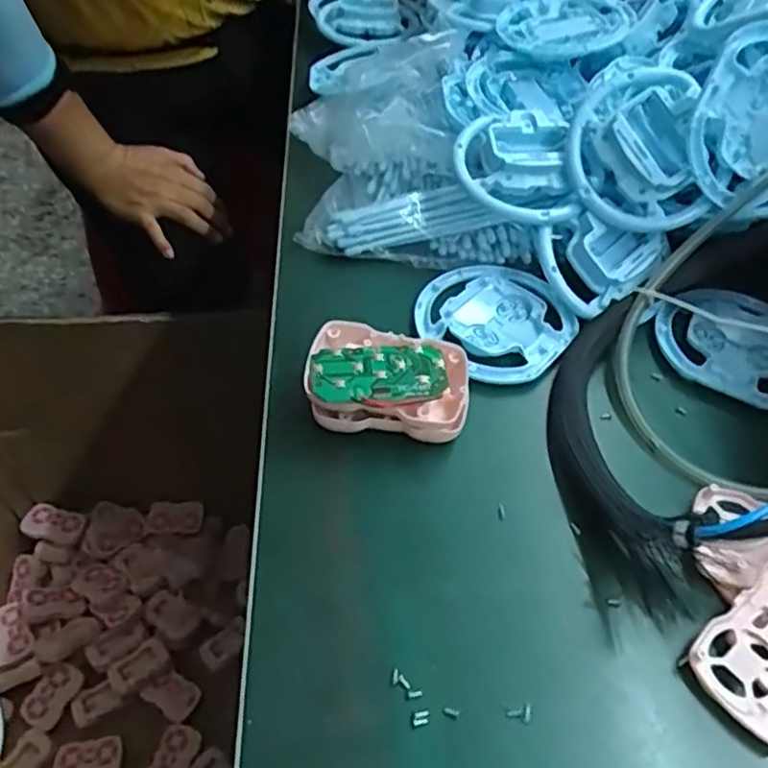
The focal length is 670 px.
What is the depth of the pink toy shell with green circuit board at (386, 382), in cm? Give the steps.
Endpoints: (303, 372), (469, 392)
Real size ≈ 9.7 cm
Size in pixels = √((469 − 303)² + (392 − 372)²) = 167 px
Depth = focal length × real size / size in pixels = 670 × 9.7 / 167 = 38.9 cm
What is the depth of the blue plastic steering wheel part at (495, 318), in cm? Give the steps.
Endpoints: (414, 325), (578, 325)
Real size ≈ 10.9 cm
Size in pixels = 578 − 414 = 164 px
Depth = focal length × real size / size in pixels = 670 × 10.9 / 164 = 44.5 cm
